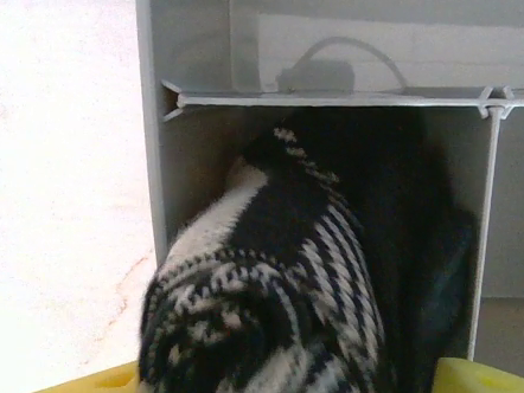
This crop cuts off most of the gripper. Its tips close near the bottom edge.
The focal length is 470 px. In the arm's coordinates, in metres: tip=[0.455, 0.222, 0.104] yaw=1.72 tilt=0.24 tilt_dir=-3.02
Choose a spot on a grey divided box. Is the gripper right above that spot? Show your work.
Grey divided box: at (147, 109)
Going straight down, the gripper lands at: (305, 381)
Gap right in the picture ~ -0.029 m
Gap up in the picture ~ 0.054 m
Picture right, in the arm's axes = (cos(yaw), sin(yaw)) = (cos(1.72), sin(1.72)) = (-0.149, 0.989)
Picture up, in the arm's axes = (-sin(yaw), cos(yaw)) = (-0.989, -0.149)
Move = gap right * picture right + gap up * picture up = -0.029 * (-0.149, 0.989) + 0.054 * (-0.989, -0.149) = (-0.049, -0.037) m
Target = tip + move = (0.455, 0.222) + (-0.049, -0.037) = (0.406, 0.185) m
Length of the move = sqrt((-0.049)**2 + (-0.037)**2) = 0.061 m
Lined up (within 0.02 m)? 0.061 >= 0.02, so no
